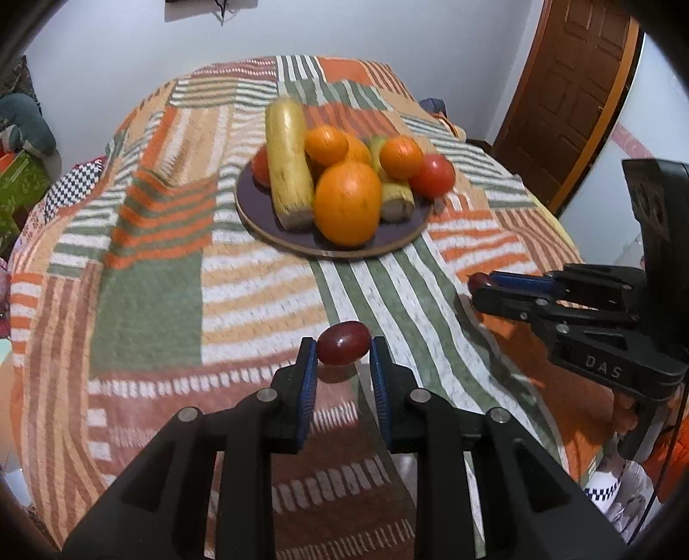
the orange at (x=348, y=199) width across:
4.5 cm
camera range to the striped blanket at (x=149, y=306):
15.4 cm
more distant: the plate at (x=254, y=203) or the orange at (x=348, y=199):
the plate
